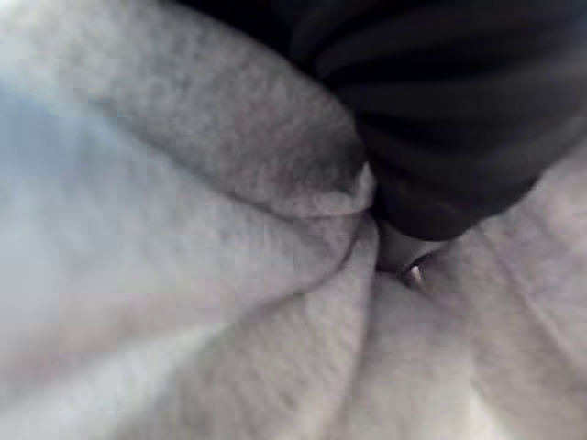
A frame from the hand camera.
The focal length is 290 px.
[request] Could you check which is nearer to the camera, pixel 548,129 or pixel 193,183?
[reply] pixel 548,129
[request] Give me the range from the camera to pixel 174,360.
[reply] 64 mm
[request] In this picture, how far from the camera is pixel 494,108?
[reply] 42 mm
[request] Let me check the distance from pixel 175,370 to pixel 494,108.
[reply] 77 mm
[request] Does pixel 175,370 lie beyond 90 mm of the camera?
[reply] no
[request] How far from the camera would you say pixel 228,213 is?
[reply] 71 mm
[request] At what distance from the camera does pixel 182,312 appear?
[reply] 63 mm
